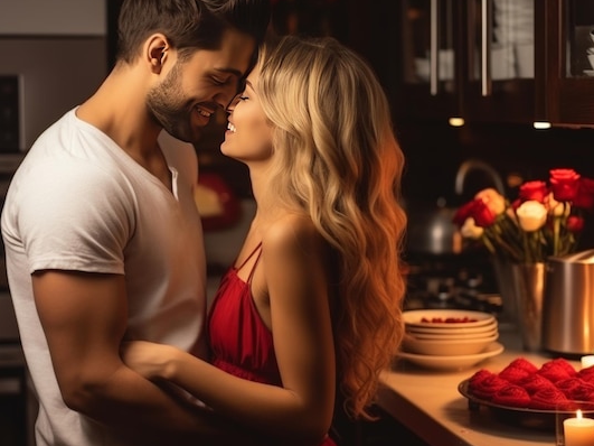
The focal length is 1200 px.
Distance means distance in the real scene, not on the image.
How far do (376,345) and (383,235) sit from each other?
0.66ft

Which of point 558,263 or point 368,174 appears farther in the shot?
point 558,263

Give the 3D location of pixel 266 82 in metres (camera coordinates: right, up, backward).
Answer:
(-0.05, 0.23, -2.00)

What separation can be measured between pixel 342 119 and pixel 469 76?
2.87 feet

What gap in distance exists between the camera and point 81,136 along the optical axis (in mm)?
1928

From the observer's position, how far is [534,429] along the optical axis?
2.14m

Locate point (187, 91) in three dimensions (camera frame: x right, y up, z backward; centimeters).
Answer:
(-18, 22, -200)

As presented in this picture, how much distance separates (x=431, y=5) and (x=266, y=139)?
103 centimetres

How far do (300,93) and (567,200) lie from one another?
3.12 ft

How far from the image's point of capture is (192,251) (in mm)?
2010

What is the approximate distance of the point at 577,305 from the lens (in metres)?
2.61

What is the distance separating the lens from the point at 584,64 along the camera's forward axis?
7.25 feet

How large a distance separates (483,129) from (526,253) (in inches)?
31.7

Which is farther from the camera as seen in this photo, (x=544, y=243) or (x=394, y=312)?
(x=544, y=243)

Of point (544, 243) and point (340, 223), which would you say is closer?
point (340, 223)

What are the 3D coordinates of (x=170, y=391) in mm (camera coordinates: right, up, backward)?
(-200, -266, -1900)

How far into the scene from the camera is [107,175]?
1855mm

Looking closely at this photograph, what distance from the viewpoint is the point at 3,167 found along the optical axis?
3.12 metres

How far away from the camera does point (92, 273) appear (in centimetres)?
178

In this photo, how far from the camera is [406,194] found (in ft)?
13.3

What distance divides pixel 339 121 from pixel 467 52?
2.89ft
